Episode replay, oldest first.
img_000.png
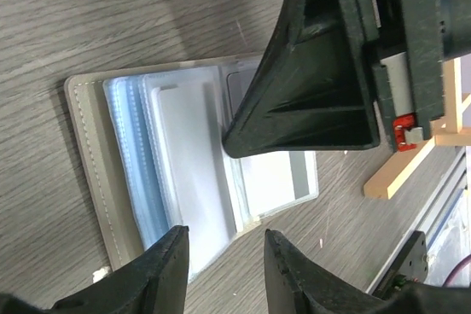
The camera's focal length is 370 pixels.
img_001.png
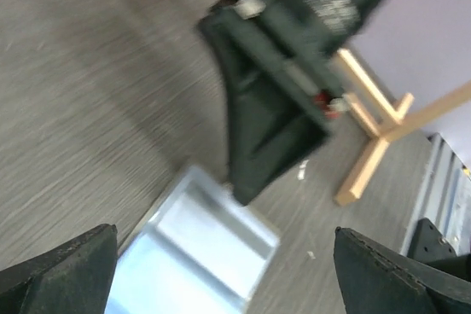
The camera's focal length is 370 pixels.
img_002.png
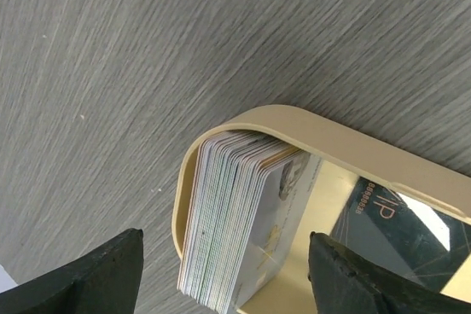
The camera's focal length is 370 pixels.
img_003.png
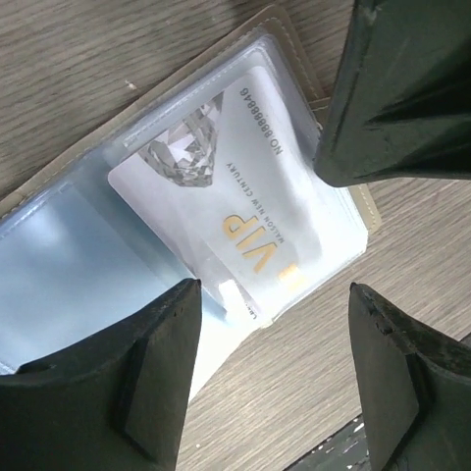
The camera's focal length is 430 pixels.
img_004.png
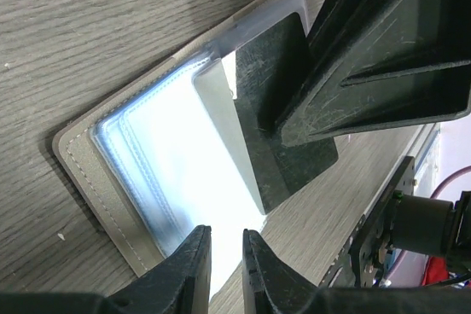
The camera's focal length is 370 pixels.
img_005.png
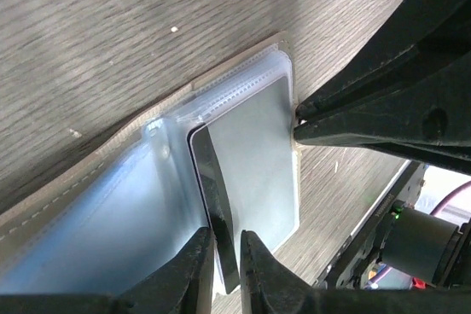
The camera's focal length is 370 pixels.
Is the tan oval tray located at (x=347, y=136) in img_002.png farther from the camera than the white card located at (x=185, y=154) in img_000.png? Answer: no
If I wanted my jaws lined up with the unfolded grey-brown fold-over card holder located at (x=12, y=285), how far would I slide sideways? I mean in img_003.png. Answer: left 8 cm
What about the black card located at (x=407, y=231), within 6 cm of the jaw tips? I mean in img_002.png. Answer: no
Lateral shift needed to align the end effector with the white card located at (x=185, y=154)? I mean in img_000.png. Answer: left 2 cm
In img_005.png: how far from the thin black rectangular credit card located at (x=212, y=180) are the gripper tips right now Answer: 3 cm
